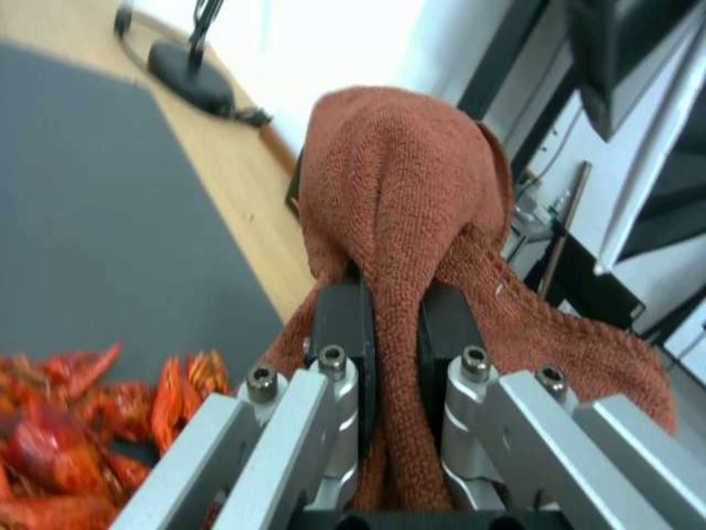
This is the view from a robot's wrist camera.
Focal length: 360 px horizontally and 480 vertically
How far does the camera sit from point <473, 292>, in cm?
13.6 cm
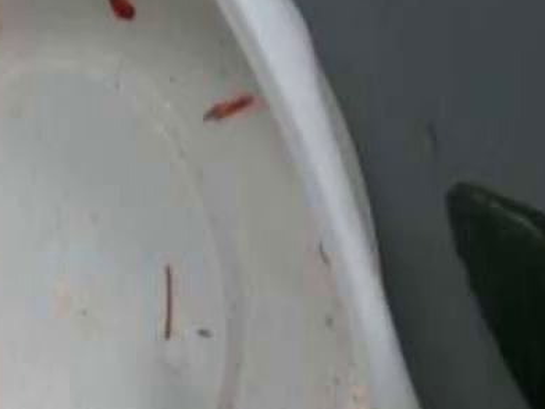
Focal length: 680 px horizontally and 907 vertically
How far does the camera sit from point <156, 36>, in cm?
18.8 cm
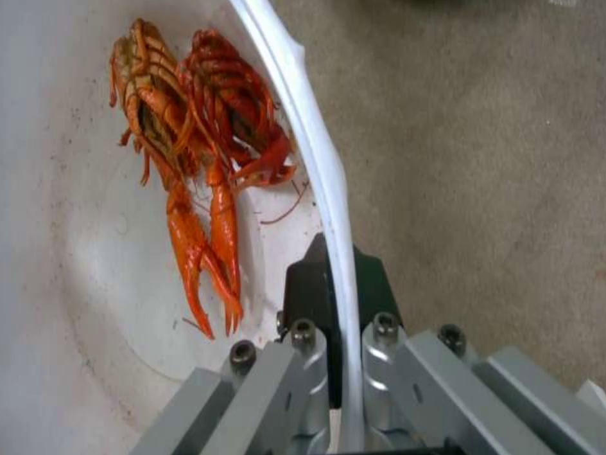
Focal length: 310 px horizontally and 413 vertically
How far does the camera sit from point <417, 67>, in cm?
65.8 cm
